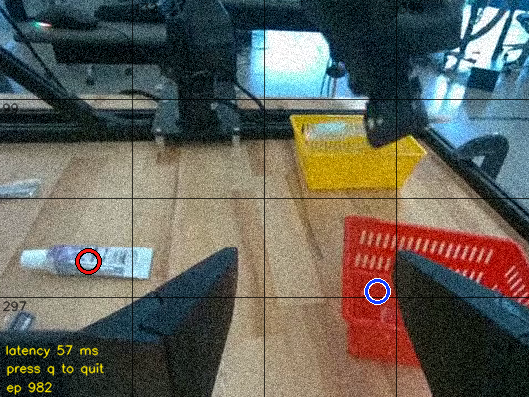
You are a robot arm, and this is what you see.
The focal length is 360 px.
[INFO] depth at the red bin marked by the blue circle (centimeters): 32
